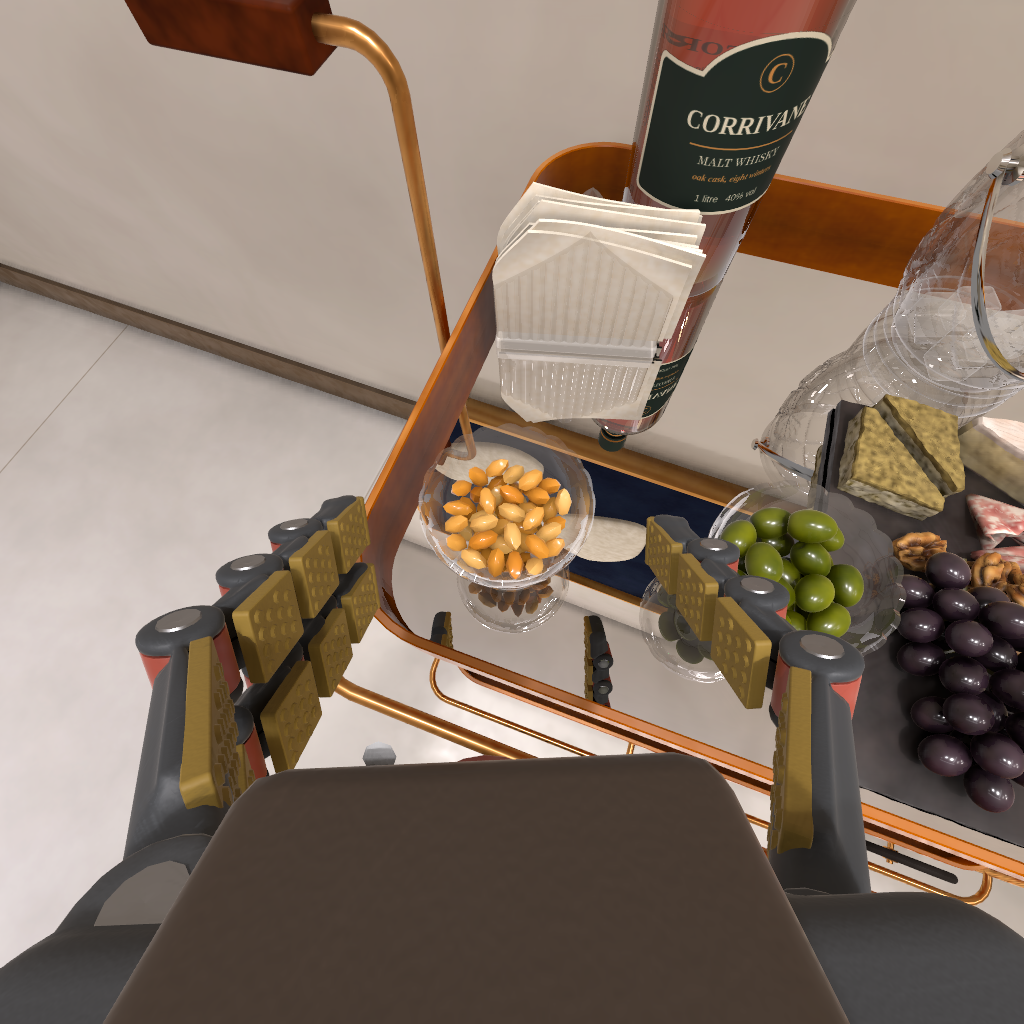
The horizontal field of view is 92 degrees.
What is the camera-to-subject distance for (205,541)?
1023 mm

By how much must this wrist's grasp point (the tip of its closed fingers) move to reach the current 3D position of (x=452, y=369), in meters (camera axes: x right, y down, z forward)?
(-0.036, -0.106, 0.138)

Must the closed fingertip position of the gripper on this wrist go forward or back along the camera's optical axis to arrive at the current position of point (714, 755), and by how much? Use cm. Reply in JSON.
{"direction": "forward", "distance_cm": 4.1}

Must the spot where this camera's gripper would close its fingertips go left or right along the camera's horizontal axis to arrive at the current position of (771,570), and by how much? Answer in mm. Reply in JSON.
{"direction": "right", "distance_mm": 107}

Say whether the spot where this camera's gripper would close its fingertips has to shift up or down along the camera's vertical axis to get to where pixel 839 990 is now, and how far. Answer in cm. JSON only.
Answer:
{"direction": "down", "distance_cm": 1.8}

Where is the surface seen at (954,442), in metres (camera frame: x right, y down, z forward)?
(0.240, -0.038, 0.265)

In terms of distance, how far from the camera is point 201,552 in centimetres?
101.4

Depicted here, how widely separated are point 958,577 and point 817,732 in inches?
8.60

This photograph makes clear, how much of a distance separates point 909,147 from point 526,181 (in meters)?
0.332

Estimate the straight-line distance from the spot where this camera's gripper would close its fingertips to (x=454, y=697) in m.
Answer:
0.804

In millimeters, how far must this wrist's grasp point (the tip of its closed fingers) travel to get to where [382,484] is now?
120

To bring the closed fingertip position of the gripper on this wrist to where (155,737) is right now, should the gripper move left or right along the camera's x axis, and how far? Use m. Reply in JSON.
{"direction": "left", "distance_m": 0.052}

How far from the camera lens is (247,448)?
1.105m

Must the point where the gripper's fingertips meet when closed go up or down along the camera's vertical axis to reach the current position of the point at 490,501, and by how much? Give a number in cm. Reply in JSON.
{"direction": "up", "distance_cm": 2.2}

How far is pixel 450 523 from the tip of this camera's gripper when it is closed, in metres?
0.068

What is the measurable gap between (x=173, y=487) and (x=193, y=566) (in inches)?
7.89

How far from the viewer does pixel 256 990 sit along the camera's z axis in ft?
0.067

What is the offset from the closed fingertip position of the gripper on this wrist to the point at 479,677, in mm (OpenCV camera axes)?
(-43, 207, 491)

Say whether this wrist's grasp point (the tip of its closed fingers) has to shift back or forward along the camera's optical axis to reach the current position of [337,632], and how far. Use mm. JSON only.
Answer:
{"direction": "back", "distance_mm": 25}

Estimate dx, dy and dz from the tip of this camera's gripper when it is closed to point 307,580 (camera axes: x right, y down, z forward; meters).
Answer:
(-0.052, 0.001, -0.041)
